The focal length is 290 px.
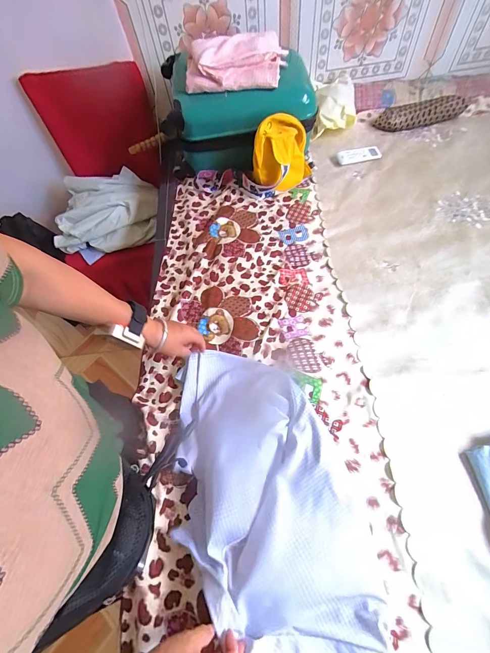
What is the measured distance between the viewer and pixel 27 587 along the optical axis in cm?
19.3

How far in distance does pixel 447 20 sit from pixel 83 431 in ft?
4.996

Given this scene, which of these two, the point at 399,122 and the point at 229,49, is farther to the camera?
the point at 399,122

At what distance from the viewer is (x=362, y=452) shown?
0.524 meters

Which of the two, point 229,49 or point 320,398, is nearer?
point 320,398

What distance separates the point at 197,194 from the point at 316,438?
0.769 metres

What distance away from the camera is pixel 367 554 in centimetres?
45.5

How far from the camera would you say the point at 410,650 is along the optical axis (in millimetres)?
407

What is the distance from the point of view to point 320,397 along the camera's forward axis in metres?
0.574

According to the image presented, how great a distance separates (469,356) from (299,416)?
0.378m

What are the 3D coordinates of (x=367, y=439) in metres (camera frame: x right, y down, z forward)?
(0.224, 0.207, 0.535)

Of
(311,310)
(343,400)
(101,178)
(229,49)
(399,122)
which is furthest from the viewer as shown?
(101,178)

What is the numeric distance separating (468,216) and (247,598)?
38.43 inches

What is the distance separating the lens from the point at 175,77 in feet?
2.803

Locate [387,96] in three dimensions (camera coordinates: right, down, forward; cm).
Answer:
(50.4, -81.4, 103.3)

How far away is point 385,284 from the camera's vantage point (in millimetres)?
698

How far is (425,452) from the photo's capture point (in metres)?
0.520

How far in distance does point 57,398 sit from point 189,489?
1.275 feet

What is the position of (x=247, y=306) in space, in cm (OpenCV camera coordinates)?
(0.5, -4.7, 68.7)

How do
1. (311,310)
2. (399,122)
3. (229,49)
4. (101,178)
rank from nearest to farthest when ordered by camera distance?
(311,310) < (229,49) < (399,122) < (101,178)

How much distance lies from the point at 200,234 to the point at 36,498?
722mm

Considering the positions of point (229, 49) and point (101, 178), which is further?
point (101, 178)

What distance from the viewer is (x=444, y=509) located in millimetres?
479
